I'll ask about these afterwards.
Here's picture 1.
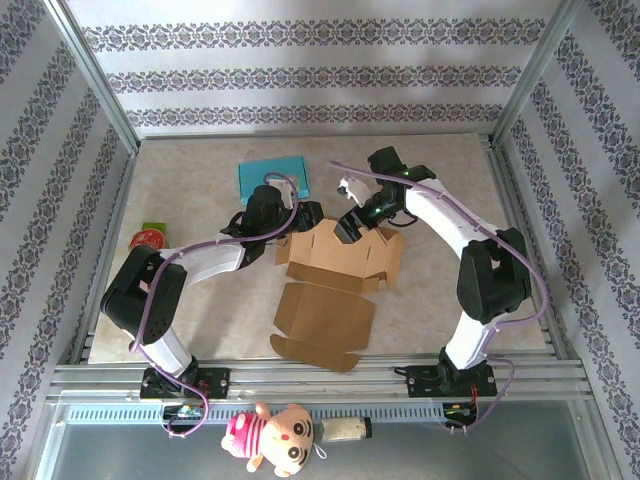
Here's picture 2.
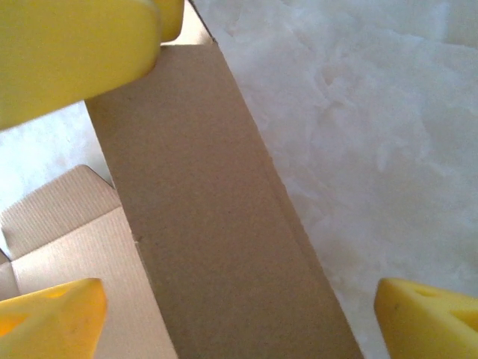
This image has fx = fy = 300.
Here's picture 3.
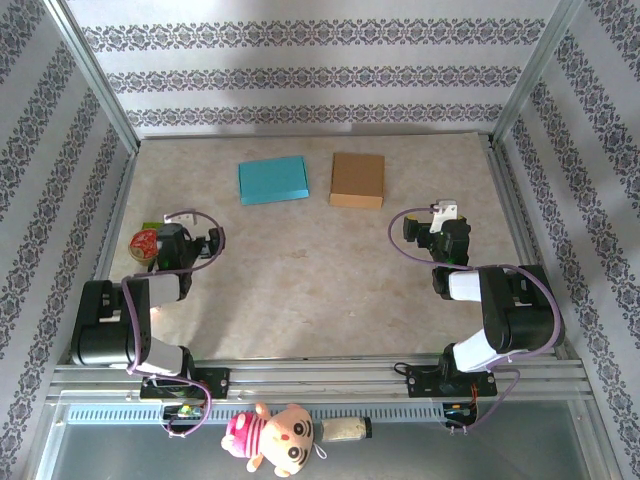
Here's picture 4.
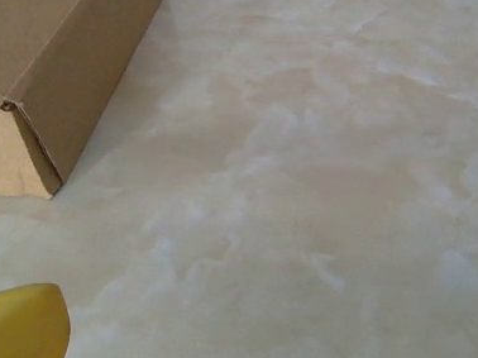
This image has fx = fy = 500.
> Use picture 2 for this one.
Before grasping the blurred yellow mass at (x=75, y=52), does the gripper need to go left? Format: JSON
{"answer": true}
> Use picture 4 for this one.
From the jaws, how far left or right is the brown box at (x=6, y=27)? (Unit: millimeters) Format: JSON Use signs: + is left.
{"left_mm": 127}
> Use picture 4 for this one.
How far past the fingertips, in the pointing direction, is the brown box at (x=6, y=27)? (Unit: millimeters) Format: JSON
{"answer_mm": 135}
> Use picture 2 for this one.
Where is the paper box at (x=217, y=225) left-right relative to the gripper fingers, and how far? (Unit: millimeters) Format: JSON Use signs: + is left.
{"left_mm": 6}
